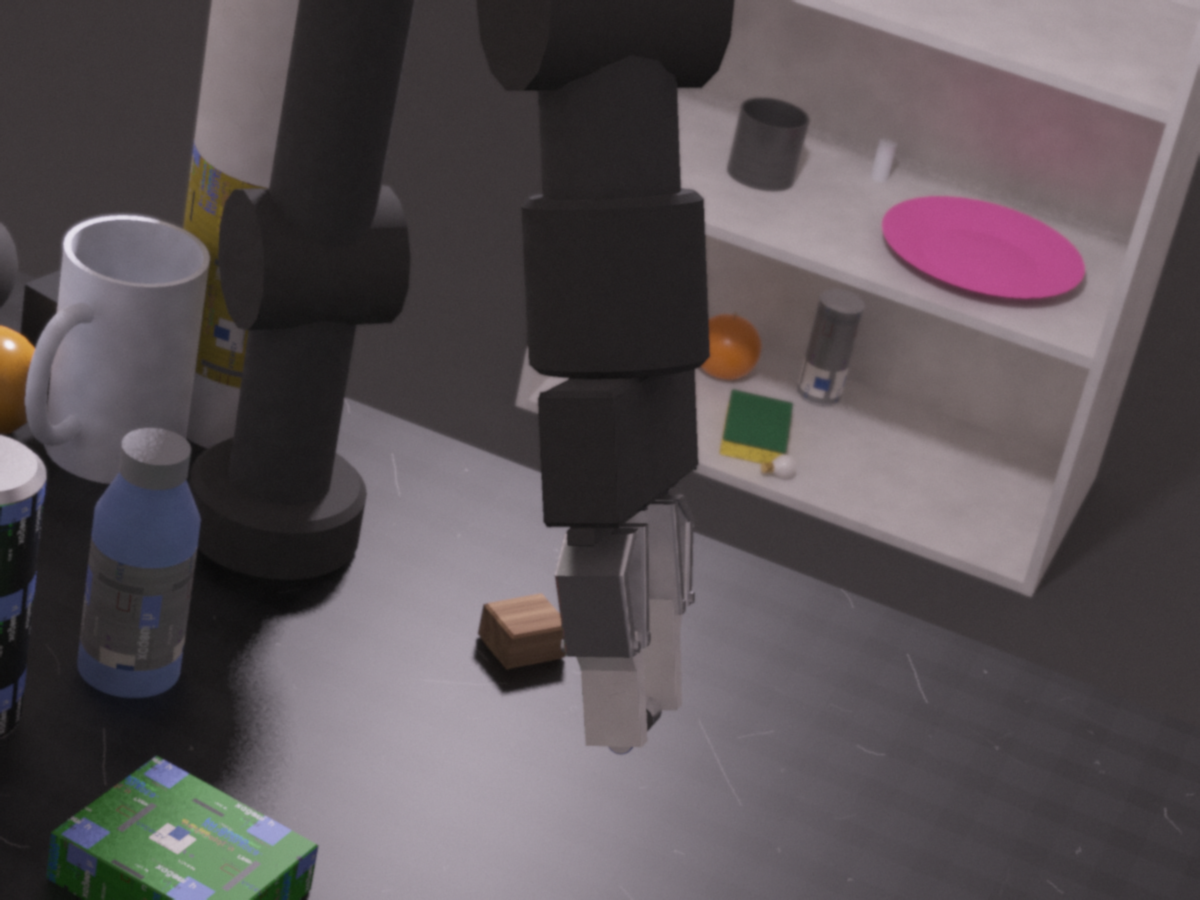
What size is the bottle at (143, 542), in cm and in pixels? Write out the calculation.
Actual size: about 12.6 cm
Endpoints: (125, 696), (158, 428)
Apparent size = sqrt((158 - 125)^2 + (696 - 428)^2) = 270 px
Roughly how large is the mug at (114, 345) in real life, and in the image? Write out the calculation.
Actual size: about 13.3 cm
Endpoints: (97, 481), (131, 216)
Apparent size = sqrt((131 - 97)^2 + (481 - 216)^2) = 267 px
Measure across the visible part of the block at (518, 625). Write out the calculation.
Actual size: about 3.3 cm
Endpoints: (513, 598), (525, 664)
Apparent size = sqrt((525 - 513)^2 + (664 - 598)^2) = 67 px
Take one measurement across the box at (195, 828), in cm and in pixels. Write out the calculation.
Actual size: about 9.5 cm
Endpoints: (57, 828), (287, 828)
Apparent size = 287 - 57 = 230 px
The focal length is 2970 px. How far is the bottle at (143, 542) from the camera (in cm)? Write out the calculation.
Distance from the camera = focal length * actual size / apparent size = 2970 * 12.6 / 270 = 138.6 cm
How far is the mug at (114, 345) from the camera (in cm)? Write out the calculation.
Distance from the camera = focal length * actual size / apparent size = 2970 * 13.3 / 267 = 147.9 cm
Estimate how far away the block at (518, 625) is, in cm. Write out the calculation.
Distance from the camera = focal length * actual size / apparent size = 2970 * 3.3 / 67 = 146.3 cm
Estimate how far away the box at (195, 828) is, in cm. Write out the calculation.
Distance from the camera = focal length * actual size / apparent size = 2970 * 9.5 / 230 = 122.7 cm
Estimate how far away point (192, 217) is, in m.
1.48
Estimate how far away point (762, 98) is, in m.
3.32
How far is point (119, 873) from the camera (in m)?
1.20
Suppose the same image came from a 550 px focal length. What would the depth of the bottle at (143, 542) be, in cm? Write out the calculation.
Distance from the camera = focal length * actual size / apparent size = 550 * 12.6 / 270 = 25.7 cm
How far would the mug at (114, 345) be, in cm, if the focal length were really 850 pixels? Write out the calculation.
Distance from the camera = focal length * actual size / apparent size = 850 * 13.3 / 267 = 42.3 cm
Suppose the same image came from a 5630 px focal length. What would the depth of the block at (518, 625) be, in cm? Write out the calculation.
Distance from the camera = focal length * actual size / apparent size = 5630 * 3.3 / 67 = 277.3 cm
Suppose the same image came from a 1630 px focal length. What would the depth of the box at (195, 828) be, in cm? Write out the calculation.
Distance from the camera = focal length * actual size / apparent size = 1630 * 9.5 / 230 = 67.3 cm
